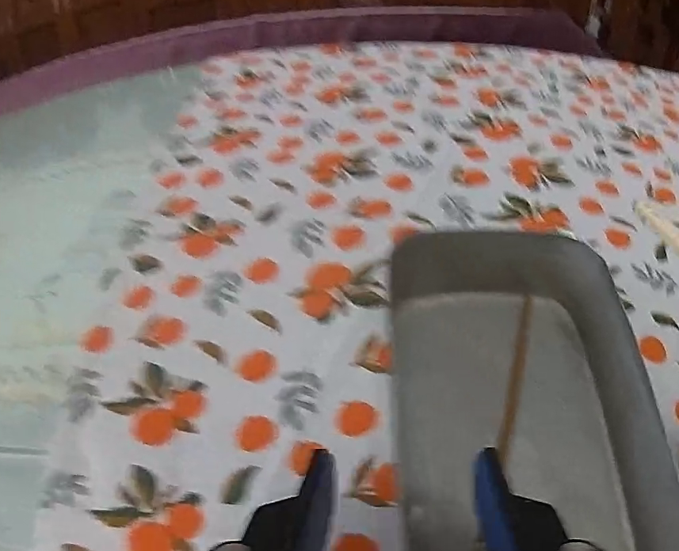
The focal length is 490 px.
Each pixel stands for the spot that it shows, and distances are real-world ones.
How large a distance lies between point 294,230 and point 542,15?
1.073m

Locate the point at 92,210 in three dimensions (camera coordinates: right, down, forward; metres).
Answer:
(-0.227, -0.065, 0.404)

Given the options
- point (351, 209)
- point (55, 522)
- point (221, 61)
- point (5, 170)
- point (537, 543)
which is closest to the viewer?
point (537, 543)

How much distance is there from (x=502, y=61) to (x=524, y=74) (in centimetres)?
4.4

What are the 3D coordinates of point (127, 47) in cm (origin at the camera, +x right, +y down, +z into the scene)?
(-55.8, -59.9, 107.7)

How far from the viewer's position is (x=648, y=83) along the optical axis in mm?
551

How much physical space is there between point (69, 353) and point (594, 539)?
1.112 ft

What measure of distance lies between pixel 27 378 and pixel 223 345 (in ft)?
0.503

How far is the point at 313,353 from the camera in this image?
0.279m

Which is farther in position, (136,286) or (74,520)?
(136,286)

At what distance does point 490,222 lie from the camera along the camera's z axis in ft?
1.138

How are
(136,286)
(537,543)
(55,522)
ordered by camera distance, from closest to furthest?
(537,543) < (55,522) < (136,286)

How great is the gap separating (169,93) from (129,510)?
49.1 centimetres

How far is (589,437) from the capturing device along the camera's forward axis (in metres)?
0.225

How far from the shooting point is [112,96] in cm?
58.1

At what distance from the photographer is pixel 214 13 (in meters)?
1.119

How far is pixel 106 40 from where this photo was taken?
1.145 meters

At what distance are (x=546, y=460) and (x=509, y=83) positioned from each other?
44.7cm

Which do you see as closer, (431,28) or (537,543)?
(537,543)

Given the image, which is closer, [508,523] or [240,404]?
[508,523]

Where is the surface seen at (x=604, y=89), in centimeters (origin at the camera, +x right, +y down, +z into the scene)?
(32.2, -25.0, 52.1)

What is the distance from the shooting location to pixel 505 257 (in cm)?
27.2

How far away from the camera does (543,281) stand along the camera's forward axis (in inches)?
11.00
